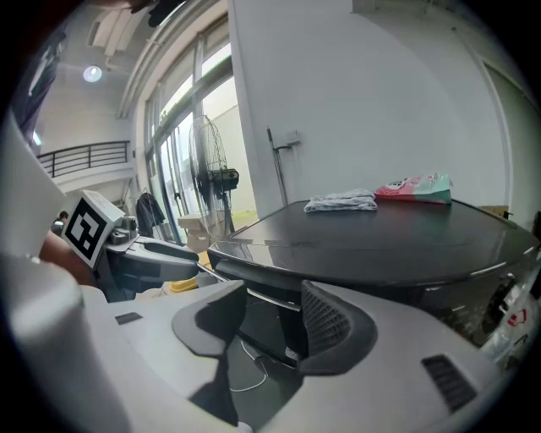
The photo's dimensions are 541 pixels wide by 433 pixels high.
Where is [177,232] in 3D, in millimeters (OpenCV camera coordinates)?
(-2204, 337, 2579)

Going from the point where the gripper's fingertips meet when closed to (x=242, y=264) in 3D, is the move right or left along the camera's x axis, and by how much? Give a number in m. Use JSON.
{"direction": "left", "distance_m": 0.029}

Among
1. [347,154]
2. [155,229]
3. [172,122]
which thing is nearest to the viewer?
[347,154]

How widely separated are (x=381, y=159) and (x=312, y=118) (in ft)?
1.63

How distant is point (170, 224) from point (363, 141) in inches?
139.82

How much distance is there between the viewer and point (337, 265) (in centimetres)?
11.3

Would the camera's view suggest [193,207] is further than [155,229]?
No

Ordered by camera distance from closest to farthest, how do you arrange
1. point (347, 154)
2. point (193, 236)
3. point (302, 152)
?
point (347, 154)
point (302, 152)
point (193, 236)

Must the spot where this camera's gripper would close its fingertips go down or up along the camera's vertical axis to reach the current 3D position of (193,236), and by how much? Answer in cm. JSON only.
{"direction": "down", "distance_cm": 15.0}

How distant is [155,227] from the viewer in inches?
102.07

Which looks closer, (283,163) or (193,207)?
(283,163)

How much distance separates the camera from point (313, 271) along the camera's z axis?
0.12 m

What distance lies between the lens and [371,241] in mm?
130

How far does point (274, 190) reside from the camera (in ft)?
3.03

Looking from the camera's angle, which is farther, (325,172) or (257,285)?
(325,172)

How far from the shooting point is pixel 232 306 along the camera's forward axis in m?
0.07

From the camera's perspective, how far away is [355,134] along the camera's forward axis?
605 mm

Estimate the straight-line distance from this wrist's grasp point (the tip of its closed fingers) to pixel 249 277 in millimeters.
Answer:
42

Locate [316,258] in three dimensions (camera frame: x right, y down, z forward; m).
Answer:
(0.049, 0.045, 0.133)

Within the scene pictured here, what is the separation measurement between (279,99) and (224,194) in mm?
790

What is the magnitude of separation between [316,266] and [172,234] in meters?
3.63

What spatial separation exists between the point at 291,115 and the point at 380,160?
0.64 meters

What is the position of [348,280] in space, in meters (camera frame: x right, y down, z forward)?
(0.071, 0.057, 0.100)

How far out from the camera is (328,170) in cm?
73.8

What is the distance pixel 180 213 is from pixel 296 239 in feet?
8.94

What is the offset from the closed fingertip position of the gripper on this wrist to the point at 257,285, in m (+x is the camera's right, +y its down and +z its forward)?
(-0.009, 0.023, 0.027)

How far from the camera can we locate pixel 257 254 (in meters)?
0.15
